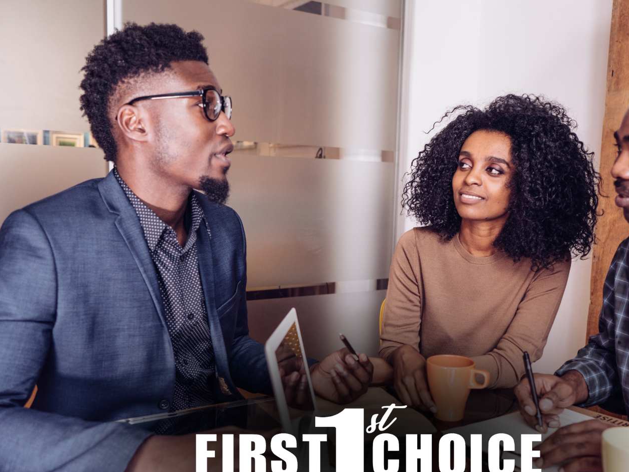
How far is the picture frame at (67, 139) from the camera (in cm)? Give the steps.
Edges: (50, 137), (84, 140)
True size ≈ 14.3 cm
Size in the image = √((84 − 50)² + (140 − 137)²) = 34 px
Focal length ≈ 580 px
Depth = focal length × true size ÷ size in the image = 580 × 14.3 ÷ 34 = 243.9 cm
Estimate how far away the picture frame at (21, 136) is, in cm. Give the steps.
Edges: (0, 135), (42, 137)
True size ≈ 17.1 cm
Size in the image = √((42 − 0)² + (137 − 135)²) = 42 px
Depth = focal length × true size ÷ size in the image = 580 × 17.1 ÷ 42 = 236.1 cm
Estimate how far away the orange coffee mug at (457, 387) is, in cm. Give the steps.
Edges: (457, 355), (457, 421)
True size ≈ 13.5 cm
Size in the image = 421 − 355 = 66 px
Depth = focal length × true size ÷ size in the image = 580 × 13.5 ÷ 66 = 118.6 cm
